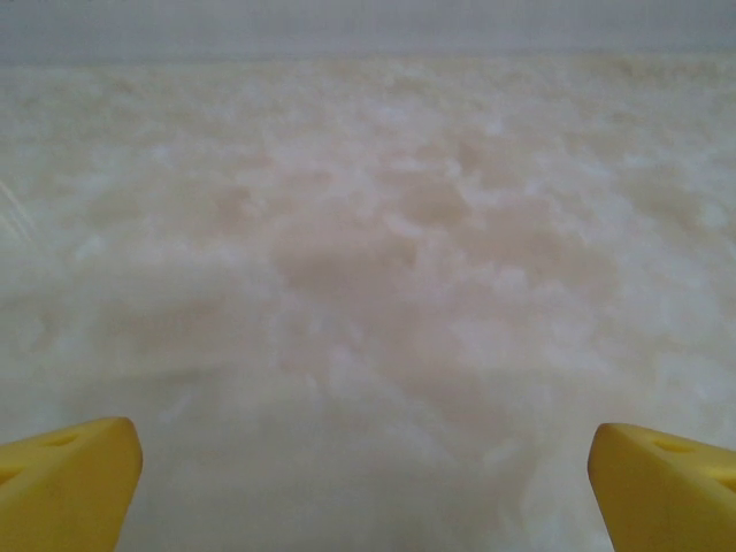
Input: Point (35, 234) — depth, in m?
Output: 0.227 m.
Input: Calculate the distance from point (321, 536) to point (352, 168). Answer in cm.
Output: Somewhere around 19.7 cm.
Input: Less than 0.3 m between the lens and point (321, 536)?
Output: yes
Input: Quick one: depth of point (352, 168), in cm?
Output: Roughly 27.1 cm.
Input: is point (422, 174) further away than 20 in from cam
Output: no
